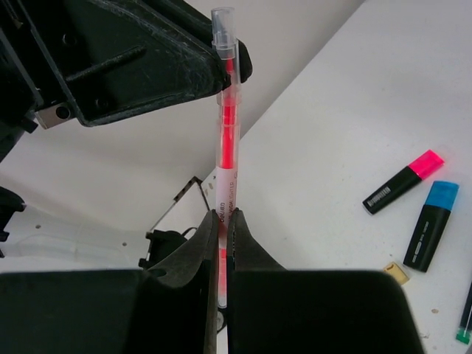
### What's your best estimate of how long the blue-capped highlighter at (x=436, y=209) is, in millimeters? Roughly is fine. Say it as you would aloud.
one hundred four millimetres

### Quick check: width of the pink-capped highlighter at (x=430, y=161), in millimeters? Roughly is fine. Say it as you would aloud.
twenty-four millimetres

### Need the pink-capped highlighter at (x=430, y=161)'s length. (in millimeters) Roughly is fine. Say it as you would aloud.
one hundred four millimetres

### Do you think the pen at (x=225, y=42) or the blue-capped highlighter at (x=436, y=209) is closer to the camera?
the pen

